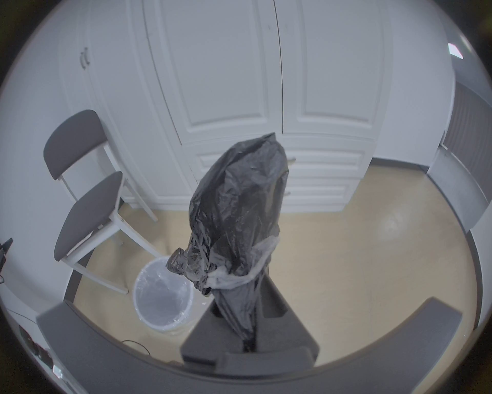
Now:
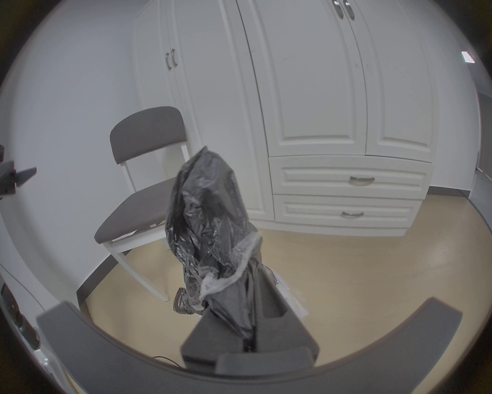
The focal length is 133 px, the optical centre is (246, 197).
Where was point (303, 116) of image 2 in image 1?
[206, 99]
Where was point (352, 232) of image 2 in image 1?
[284, 208]
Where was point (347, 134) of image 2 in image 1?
[258, 112]
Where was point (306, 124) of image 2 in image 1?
[211, 107]
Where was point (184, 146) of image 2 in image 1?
[106, 146]
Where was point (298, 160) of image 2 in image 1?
[210, 145]
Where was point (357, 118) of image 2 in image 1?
[270, 93]
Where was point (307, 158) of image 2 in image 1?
[219, 143]
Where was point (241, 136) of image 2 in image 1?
[153, 128]
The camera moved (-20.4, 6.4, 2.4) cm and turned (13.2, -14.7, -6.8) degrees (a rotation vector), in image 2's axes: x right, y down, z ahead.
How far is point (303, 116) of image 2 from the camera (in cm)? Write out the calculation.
Match in image 1: (206, 99)
Lens distortion: too large to triangulate
Depth ~ 42.7 cm
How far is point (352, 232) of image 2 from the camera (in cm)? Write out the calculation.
Match in image 1: (284, 208)
Lens distortion: too large to triangulate
Depth ~ 58.8 cm
